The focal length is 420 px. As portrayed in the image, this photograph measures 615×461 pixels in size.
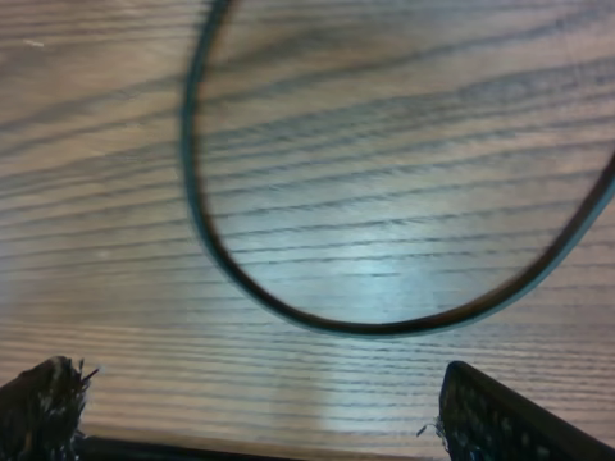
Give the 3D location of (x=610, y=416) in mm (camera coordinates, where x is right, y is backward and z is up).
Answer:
(126, -187, -78)

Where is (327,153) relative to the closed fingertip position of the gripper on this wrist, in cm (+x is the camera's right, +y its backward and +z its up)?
(1.6, -4.8, 6.1)

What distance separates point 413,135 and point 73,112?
11.8 centimetres

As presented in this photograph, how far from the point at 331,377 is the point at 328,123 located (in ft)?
0.374

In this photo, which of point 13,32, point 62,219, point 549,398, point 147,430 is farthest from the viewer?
point 147,430

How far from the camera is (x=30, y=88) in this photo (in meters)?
0.138

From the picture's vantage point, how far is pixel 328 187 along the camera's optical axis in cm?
14.8

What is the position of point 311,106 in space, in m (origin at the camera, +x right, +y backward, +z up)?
(0.001, -0.136, 0.040)

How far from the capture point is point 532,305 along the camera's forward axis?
165mm

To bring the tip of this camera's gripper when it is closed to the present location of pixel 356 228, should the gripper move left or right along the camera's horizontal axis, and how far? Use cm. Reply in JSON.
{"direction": "right", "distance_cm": 2.8}

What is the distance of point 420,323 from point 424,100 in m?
0.088

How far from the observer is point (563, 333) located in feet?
0.556

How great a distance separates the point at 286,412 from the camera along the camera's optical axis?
0.203 meters

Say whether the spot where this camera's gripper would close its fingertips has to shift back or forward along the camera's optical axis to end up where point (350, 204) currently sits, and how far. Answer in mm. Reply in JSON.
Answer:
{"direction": "forward", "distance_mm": 56}

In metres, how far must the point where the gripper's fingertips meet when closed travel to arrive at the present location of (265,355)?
0.095

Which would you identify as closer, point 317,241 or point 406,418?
point 317,241

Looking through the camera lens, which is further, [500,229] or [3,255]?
[3,255]

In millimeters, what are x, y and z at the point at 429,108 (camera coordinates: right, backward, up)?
(38, -134, 38)

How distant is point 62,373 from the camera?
0.078 m

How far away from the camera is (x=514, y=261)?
15.7 centimetres

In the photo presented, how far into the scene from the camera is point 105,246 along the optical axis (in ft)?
0.545

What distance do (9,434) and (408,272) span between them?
0.435 feet

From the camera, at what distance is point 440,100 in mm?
133

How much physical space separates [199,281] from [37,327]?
0.092 meters

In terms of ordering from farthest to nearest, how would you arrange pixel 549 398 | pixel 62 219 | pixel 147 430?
pixel 147 430 → pixel 549 398 → pixel 62 219

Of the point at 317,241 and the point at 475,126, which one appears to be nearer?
the point at 475,126

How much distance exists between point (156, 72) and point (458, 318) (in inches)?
5.67
